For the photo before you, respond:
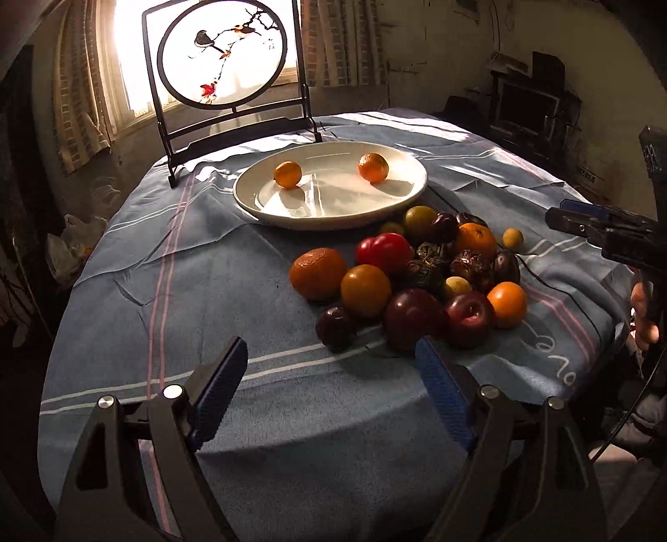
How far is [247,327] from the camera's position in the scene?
0.191 metres

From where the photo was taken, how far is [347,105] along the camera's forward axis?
1100 mm

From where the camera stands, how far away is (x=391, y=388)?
0.467 feet

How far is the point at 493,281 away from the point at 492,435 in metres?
0.152

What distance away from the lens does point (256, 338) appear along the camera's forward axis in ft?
0.602

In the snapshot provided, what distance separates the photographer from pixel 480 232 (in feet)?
0.657

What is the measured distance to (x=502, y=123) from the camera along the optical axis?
118.5 centimetres

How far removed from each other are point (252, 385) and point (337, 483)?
84 mm

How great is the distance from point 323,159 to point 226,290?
285mm

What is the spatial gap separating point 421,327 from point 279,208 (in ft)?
0.756

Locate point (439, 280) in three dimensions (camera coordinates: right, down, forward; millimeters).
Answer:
(83, 5, 184)

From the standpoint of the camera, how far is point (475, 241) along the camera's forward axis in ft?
0.646

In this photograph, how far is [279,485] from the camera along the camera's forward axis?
0.097m

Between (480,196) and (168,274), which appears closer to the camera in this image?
(168,274)

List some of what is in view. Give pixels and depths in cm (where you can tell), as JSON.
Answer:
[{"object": "white plate", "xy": [399, 200]}, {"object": "dark stand", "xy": [225, 84], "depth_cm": 42.0}]

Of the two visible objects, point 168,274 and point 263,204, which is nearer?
point 168,274

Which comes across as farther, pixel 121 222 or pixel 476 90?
pixel 476 90

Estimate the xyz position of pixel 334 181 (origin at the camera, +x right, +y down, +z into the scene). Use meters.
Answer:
(0.005, -0.133, 0.352)
